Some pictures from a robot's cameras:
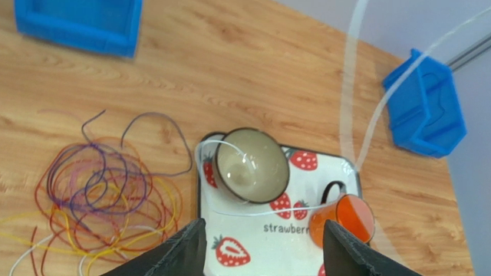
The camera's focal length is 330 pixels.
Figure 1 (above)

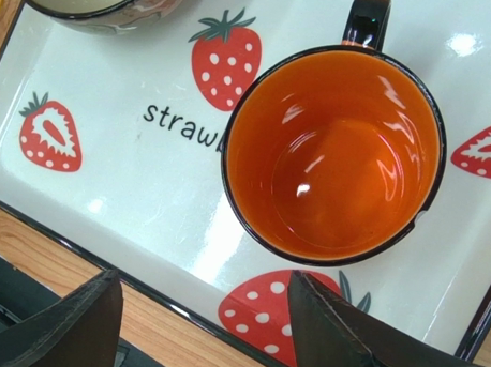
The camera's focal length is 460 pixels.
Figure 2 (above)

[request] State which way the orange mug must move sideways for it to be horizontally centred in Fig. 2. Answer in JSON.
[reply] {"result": "left"}
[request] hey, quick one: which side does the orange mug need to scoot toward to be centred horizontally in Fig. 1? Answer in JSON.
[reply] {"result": "left"}
